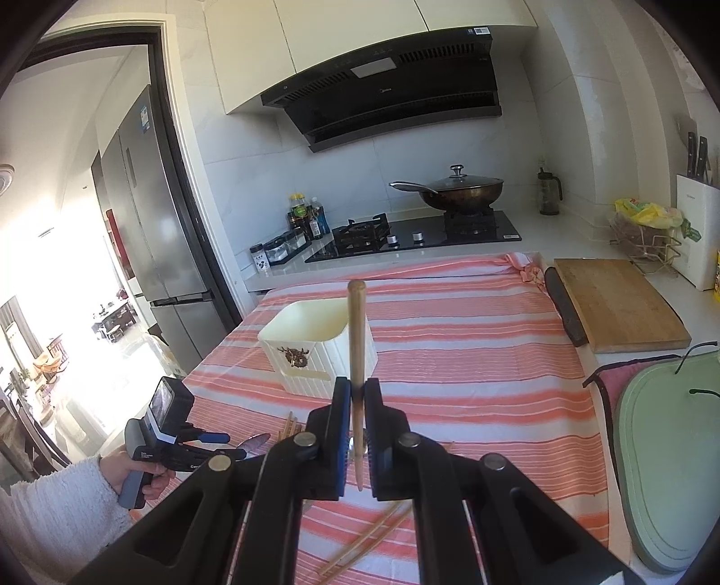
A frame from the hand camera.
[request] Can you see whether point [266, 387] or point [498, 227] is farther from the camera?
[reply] point [498, 227]
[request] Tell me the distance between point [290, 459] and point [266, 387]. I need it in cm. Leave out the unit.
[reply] 48
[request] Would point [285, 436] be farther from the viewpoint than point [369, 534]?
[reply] yes
